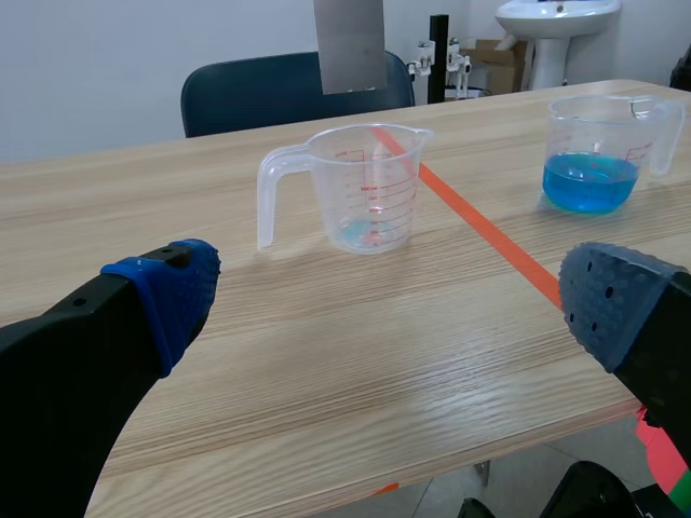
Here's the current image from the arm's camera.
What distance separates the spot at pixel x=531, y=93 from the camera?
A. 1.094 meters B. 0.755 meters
B
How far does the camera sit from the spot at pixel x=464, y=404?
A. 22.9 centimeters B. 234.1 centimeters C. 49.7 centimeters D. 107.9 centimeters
A
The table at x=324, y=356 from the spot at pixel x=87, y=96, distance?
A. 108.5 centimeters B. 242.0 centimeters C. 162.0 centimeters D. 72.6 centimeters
C
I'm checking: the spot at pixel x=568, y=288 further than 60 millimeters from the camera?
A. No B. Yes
B
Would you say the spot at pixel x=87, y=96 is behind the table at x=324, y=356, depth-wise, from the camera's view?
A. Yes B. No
A
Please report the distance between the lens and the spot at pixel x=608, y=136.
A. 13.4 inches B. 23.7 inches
A
